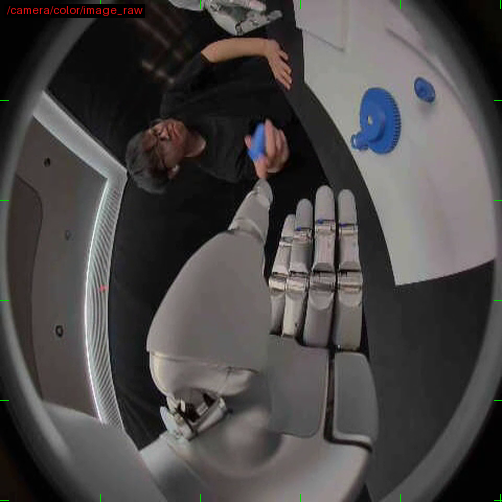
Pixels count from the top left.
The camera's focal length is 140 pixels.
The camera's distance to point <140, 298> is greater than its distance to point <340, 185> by 0.645 metres.
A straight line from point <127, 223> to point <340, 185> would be 1.630 metres long.
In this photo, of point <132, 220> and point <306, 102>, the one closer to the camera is point <306, 102>.
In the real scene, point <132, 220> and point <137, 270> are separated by 0.422 metres, point to point.
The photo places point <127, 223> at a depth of 1.072 metres.
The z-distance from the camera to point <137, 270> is 0.952 metres.
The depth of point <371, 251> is 0.204 metres.
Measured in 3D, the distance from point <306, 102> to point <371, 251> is 0.312 metres.
